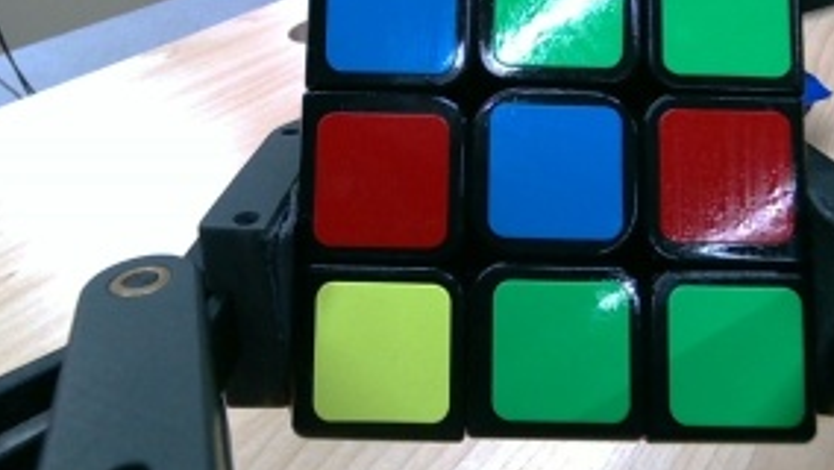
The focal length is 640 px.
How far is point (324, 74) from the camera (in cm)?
7.7
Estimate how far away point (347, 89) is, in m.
0.08
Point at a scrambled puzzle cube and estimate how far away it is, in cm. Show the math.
Pixel: (553, 265)
Endpoints: (301, 186), (803, 186)
Apparent size = 803 − 301 = 502 px
Actual size ≈ 6.1 cm
Distance from the camera = focal length × actual size ÷ apparent size = 640 × 6.1 ÷ 502 = 7.8 cm
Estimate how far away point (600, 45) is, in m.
0.08
